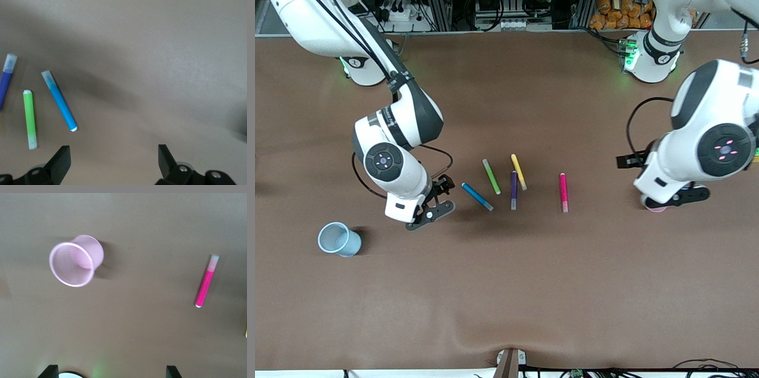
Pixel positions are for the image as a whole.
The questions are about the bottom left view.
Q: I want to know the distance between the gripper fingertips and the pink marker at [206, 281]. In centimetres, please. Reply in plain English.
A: The pink marker at [206, 281] sits 35.4 cm from the gripper's fingertips.
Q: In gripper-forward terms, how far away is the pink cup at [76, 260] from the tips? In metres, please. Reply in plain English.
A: Counting only the direction the gripper points, the pink cup at [76, 260] is ahead of the jaw tips by 0.296 m.
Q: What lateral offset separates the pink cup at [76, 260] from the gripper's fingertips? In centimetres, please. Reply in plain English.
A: Seen from the wrist camera, the pink cup at [76, 260] is offset from the fingertips by 10.6 cm left.
